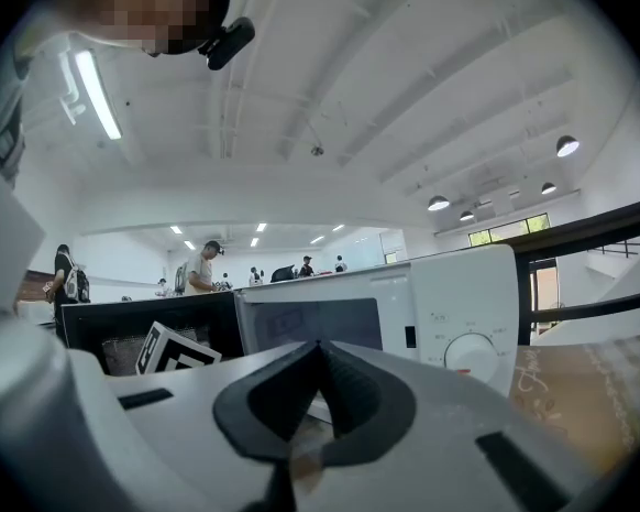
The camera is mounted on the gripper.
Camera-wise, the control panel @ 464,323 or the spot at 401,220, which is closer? control panel @ 464,323
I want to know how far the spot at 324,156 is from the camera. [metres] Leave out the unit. 3.5
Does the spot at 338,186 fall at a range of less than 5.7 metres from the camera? yes
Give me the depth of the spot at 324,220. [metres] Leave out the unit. 3.7
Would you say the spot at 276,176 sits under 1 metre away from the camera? no
